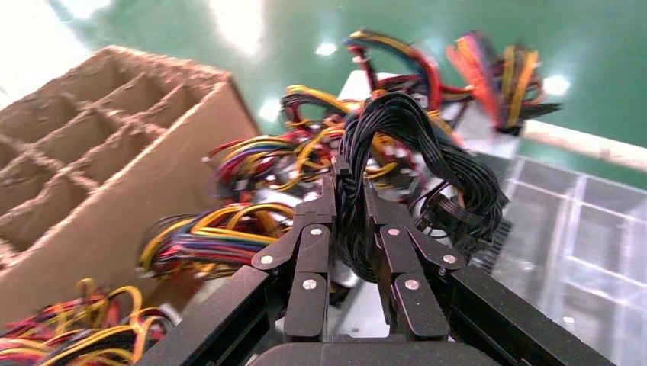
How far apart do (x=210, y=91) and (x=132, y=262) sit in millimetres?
232

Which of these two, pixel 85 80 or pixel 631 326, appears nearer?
pixel 631 326

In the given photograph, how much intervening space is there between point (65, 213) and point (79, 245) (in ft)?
0.314

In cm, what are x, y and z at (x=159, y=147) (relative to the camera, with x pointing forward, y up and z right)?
(35.7, 4.2, -17.9)

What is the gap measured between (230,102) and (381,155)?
0.753ft

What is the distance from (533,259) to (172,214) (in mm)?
446

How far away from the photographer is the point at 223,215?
0.247 m

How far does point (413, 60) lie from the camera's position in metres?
0.318

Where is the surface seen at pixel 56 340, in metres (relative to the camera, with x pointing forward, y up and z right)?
(0.244, -0.114, -0.199)

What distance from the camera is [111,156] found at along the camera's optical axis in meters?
0.404

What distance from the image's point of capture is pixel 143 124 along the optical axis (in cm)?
41.4

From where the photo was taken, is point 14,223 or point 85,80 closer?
point 14,223

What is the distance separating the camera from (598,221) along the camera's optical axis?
42.8 cm

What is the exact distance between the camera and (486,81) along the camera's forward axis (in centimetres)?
33.6

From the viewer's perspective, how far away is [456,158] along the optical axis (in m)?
0.172

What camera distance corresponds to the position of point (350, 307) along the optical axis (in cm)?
26.1

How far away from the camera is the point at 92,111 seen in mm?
449

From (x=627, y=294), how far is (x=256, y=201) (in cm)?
42.1

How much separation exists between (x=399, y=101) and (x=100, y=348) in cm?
23.3

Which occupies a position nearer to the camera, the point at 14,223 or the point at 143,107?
the point at 14,223

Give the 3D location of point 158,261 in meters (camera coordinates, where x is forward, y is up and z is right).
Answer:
(0.288, -0.066, -0.146)
